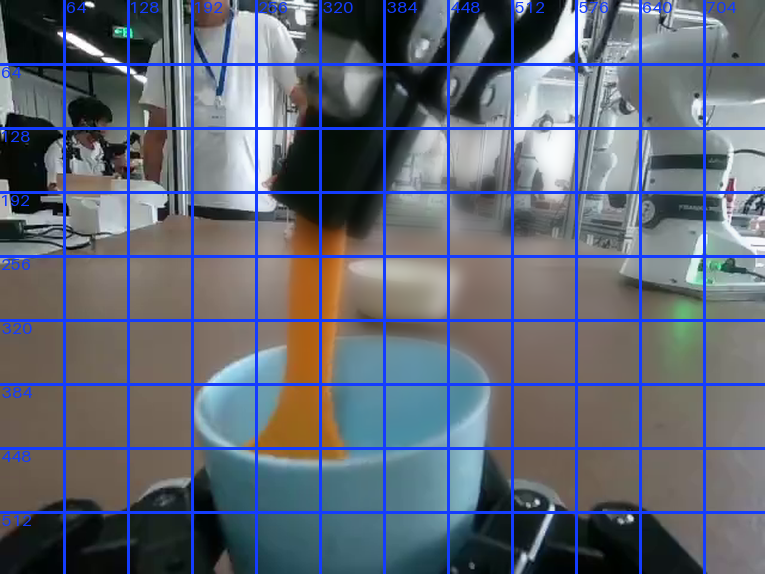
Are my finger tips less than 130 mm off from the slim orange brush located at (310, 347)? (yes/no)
Yes.
